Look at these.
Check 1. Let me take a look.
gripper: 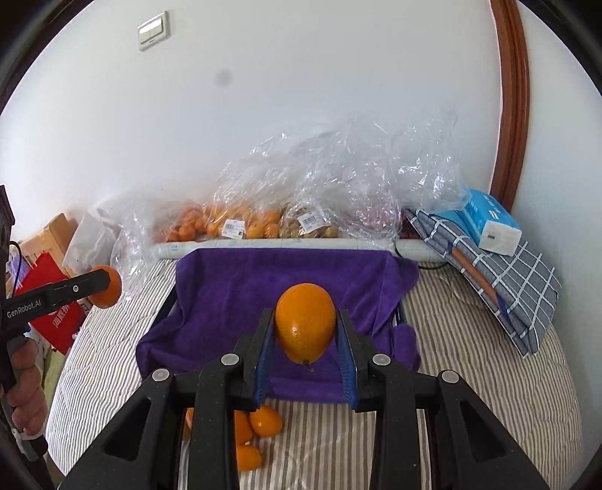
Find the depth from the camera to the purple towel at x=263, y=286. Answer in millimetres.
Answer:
347
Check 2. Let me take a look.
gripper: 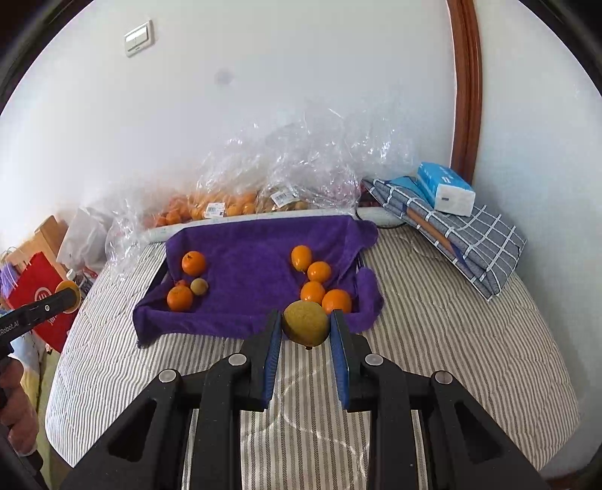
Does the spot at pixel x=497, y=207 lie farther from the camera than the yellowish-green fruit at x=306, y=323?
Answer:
yes
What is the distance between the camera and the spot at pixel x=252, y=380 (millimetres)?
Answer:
70
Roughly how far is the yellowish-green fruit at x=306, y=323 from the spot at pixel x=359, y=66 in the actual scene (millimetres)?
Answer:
547
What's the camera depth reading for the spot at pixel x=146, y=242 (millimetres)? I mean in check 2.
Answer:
452
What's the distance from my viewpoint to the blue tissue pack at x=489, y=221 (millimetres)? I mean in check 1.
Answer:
282
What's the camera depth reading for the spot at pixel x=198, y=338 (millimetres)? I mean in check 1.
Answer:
283
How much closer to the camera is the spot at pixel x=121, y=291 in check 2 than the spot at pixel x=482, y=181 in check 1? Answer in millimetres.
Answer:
77
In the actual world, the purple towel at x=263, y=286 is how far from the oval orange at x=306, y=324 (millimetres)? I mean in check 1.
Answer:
249
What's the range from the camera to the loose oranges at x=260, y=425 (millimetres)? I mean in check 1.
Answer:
178
